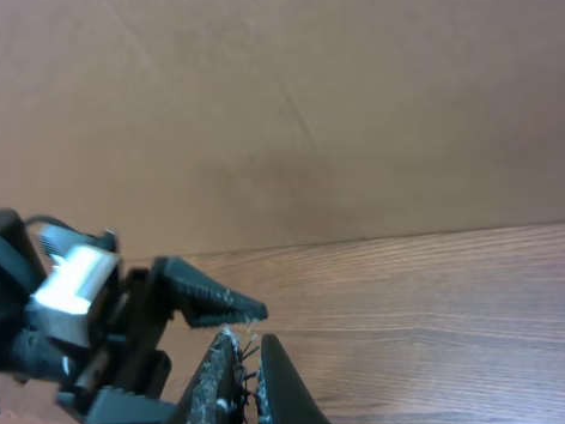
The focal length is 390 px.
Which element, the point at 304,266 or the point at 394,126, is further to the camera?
the point at 304,266

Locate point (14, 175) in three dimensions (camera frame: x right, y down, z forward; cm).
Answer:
(-53.8, -7.4, 74.1)

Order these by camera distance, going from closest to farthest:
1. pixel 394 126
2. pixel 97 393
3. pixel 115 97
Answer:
pixel 97 393 → pixel 394 126 → pixel 115 97

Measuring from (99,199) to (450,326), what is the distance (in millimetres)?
652

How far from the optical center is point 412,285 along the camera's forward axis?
23.63 inches

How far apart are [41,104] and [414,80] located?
0.516m

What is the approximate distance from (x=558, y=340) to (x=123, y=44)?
0.621 metres

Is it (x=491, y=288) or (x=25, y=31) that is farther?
(x=491, y=288)

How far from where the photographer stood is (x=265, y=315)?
0.878 feet

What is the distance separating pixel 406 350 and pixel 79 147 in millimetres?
594

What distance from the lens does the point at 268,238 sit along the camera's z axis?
74.4cm

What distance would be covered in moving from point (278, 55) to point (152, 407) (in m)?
0.356

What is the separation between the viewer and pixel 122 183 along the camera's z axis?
2.258 ft

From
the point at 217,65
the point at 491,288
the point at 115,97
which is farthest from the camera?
the point at 491,288

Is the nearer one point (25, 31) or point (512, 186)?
point (25, 31)

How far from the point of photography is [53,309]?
0.630 ft

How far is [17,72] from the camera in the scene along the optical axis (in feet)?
1.665

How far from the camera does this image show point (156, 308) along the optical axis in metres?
0.272

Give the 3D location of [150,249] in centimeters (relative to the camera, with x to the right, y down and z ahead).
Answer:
(-31.0, 8.8, 89.2)

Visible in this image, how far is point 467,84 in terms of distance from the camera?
1.355ft

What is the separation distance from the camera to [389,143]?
497mm

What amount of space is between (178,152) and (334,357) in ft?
1.275

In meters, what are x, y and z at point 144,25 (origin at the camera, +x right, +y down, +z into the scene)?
(-0.153, -0.206, 0.416)
